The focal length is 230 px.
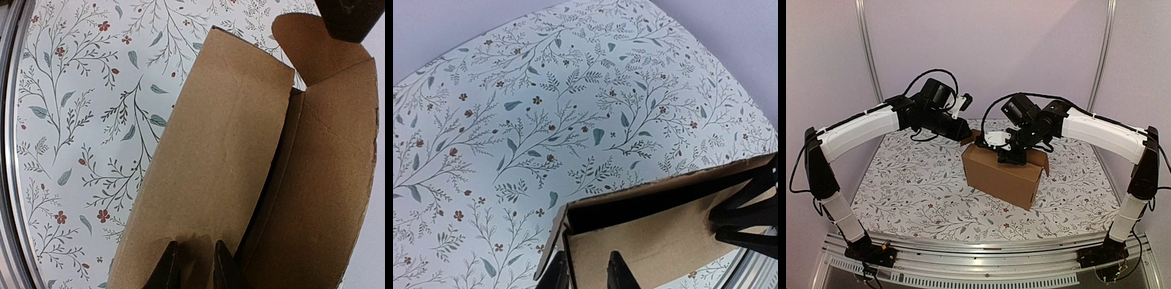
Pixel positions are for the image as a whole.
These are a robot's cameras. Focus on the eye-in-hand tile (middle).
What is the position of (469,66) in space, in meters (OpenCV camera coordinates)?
(-0.235, -0.158, 0.397)

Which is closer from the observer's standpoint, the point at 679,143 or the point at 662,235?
the point at 662,235

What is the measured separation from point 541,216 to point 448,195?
0.153m

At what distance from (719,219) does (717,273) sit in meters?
0.288

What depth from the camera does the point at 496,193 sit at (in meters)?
0.322

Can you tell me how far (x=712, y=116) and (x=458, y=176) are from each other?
1.700 feet

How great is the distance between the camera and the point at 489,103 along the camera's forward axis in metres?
0.375

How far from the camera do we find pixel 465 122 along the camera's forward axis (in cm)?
35.4

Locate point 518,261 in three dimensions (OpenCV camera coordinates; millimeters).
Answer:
(-98, 170, 290)

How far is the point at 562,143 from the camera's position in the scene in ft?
1.209

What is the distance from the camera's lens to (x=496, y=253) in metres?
0.288

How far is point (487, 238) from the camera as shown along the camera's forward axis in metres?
0.295

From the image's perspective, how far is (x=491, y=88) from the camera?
38.5cm

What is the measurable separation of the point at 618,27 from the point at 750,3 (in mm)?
378

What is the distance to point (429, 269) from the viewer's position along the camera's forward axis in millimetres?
255

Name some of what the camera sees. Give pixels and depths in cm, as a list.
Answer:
- box wall (642, 254): 15.0 cm

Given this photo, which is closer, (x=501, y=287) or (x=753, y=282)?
(x=501, y=287)

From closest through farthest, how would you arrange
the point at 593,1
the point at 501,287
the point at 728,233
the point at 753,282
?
the point at 728,233 < the point at 501,287 < the point at 753,282 < the point at 593,1
